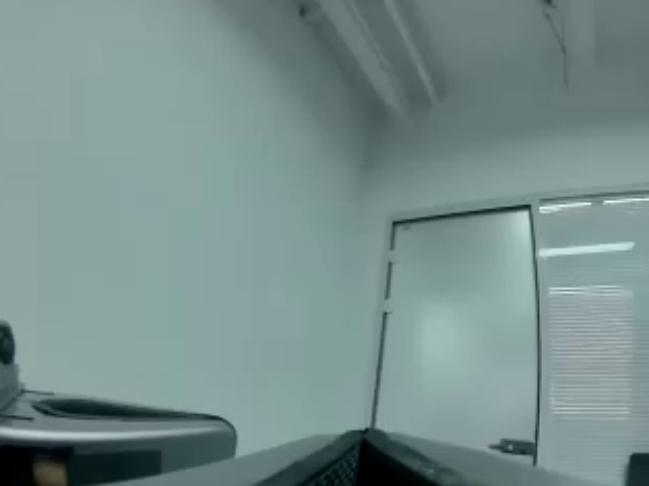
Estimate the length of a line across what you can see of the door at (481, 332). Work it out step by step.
Real size ≈ 89.5 cm
Edges: (381, 330), (538, 334)
Size in pixels = √((538 − 381)² + (334 − 330)²) = 157 px
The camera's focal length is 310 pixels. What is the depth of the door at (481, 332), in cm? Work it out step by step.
Depth = focal length × real size / size in pixels = 310 × 89.5 / 157 = 176.7 cm
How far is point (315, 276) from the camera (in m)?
1.807
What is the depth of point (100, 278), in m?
0.827
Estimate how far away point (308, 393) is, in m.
1.669
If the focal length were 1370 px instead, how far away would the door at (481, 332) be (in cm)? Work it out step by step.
Depth = focal length × real size / size in pixels = 1370 × 89.5 / 157 = 781.0 cm
